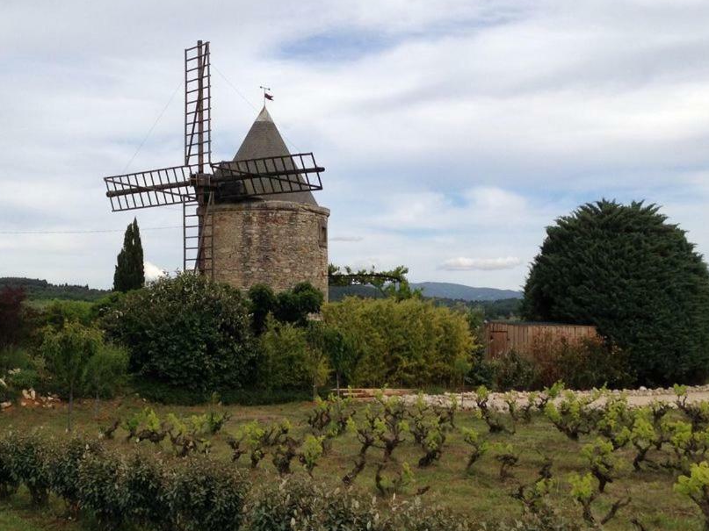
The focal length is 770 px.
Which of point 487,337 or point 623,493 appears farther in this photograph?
point 487,337

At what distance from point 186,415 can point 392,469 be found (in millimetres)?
7241

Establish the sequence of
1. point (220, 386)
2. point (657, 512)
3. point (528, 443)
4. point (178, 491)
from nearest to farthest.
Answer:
point (178, 491)
point (657, 512)
point (528, 443)
point (220, 386)

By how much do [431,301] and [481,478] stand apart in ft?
42.0

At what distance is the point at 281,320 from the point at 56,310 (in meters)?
6.64

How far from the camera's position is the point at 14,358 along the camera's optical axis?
1774cm

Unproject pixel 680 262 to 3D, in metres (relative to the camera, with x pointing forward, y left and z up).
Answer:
(22.73, -9.40, 0.07)

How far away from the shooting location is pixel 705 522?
23.4 ft

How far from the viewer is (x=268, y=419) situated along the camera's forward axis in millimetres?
15039

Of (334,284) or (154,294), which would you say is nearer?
(154,294)

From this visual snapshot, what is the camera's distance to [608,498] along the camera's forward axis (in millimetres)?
8578

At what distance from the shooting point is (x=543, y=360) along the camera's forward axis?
2084 cm

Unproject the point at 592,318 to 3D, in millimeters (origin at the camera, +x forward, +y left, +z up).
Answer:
(22441, -6814, -1514)

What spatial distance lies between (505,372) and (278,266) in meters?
7.55

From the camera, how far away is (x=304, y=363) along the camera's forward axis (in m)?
18.7

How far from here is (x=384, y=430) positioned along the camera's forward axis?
11.1m

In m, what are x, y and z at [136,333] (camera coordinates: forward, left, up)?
(18.57, 5.30, -1.64)

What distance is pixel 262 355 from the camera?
19.1 meters

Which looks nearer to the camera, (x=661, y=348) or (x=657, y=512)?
(x=657, y=512)

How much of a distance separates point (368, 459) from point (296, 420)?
14.1 ft

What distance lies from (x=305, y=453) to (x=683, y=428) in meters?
4.66

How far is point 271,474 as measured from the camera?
31.4 feet

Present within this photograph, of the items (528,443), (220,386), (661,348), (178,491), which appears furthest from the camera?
(661,348)
